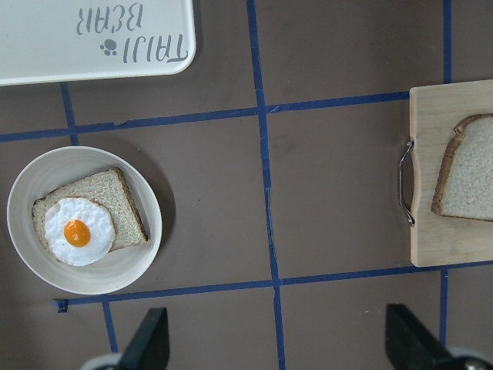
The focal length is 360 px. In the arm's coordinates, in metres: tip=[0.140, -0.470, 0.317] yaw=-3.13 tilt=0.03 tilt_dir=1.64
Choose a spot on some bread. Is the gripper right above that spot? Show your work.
Bread: pixel (464, 184)
Spot straight below the gripper: (257, 194)
Error right in the picture: about 0.261 m
Error up in the picture: about 0.011 m
Picture right, in the arm's axes = (cos(yaw), sin(yaw)) = (cos(-3.13), sin(-3.13)) = (-1.000, -0.012)
Picture up, in the arm's axes = (-sin(yaw), cos(yaw)) = (0.012, -1.000)
Move = error right * picture right + error up * picture up = 0.261 * (-1.000, -0.012) + 0.011 * (0.012, -1.000) = (-0.261, -0.014) m
New position = tip + move = (0.140, -0.470) + (-0.261, -0.014) = (-0.121, -0.484) m
Distance to move = sqrt((-0.261)^2 + (-0.014)^2) = 0.261 m
Lined up (within 0.02 m)? 0.261 >= 0.02, so no
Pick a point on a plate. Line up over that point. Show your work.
Plate: pixel (65, 165)
Spot straight below the gripper: (257, 194)
Error right in the picture: about -0.242 m
Error up in the picture: about 0.047 m
Picture right, in the arm's axes = (cos(yaw), sin(yaw)) = (cos(-3.13), sin(-3.13)) = (-1.000, -0.012)
Picture up, in the arm's axes = (-sin(yaw), cos(yaw)) = (0.012, -1.000)
Move = error right * picture right + error up * picture up = -0.242 * (-1.000, -0.012) + 0.047 * (0.012, -1.000) = (0.243, -0.044) m
New position = tip + move = (0.140, -0.470) + (0.243, -0.044) = (0.383, -0.514) m
Distance to move = sqrt(0.243^2 + (-0.044)^2) = 0.247 m
Lined up already (within 0.02 m)? 0.247 >= 0.02, so no
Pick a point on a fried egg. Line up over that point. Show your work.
Fried egg: pixel (79, 229)
Spot straight below the gripper: (257, 194)
Error right in the picture: about -0.227 m
Error up in the picture: about -0.034 m
Picture right, in the arm's axes = (cos(yaw), sin(yaw)) = (cos(-3.13), sin(-3.13)) = (-1.000, -0.012)
Picture up, in the arm's axes = (-sin(yaw), cos(yaw)) = (0.012, -1.000)
Move = error right * picture right + error up * picture up = -0.227 * (-1.000, -0.012) + (-0.034) * (0.012, -1.000) = (0.227, 0.037) m
New position = tip + move = (0.140, -0.470) + (0.227, 0.037) = (0.367, -0.433) m
Distance to move = sqrt(0.227^2 + 0.037^2) = 0.230 m
Lined up already (within 0.02 m)? 0.230 >= 0.02, so no
